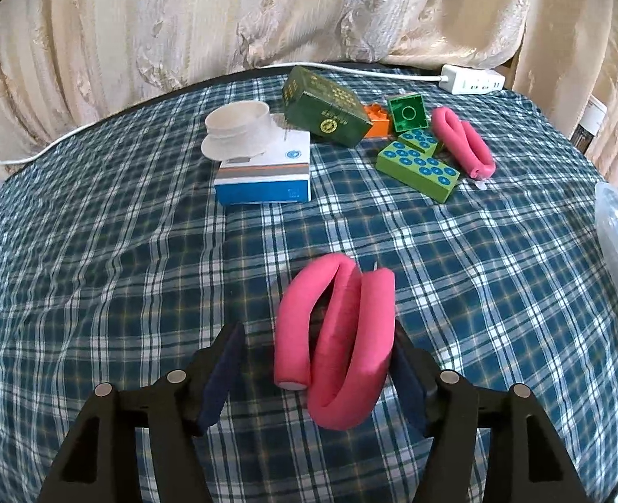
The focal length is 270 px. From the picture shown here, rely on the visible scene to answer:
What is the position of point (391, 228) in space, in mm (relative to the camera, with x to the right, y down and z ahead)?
(52, -14, 161)

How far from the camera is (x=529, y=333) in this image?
11.5 centimetres

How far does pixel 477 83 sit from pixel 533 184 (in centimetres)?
25.7

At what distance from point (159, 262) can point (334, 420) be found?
0.13 meters

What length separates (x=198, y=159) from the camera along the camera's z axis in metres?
0.21

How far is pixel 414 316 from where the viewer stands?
12.9 cm

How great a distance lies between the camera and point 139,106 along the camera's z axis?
33.0cm

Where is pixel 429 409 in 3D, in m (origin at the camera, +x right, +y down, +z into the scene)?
(0.035, 0.045, 0.061)

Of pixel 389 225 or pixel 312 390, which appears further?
pixel 389 225

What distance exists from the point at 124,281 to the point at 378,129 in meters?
0.24

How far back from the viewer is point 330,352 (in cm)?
10.5

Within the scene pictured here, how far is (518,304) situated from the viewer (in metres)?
0.13

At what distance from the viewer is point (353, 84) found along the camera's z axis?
0.32 metres

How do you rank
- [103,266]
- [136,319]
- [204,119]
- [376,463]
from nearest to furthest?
[376,463], [136,319], [103,266], [204,119]

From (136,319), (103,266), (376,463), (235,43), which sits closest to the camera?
(376,463)

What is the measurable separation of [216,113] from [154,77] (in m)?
0.29

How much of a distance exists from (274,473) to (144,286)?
4.93 inches

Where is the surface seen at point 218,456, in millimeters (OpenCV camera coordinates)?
(-41, 92, 89)

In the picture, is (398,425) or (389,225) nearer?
(398,425)

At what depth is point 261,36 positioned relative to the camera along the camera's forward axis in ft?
1.01

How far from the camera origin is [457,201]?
0.577ft

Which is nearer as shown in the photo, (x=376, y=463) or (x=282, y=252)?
(x=376, y=463)

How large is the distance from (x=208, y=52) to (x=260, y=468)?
1.586 feet
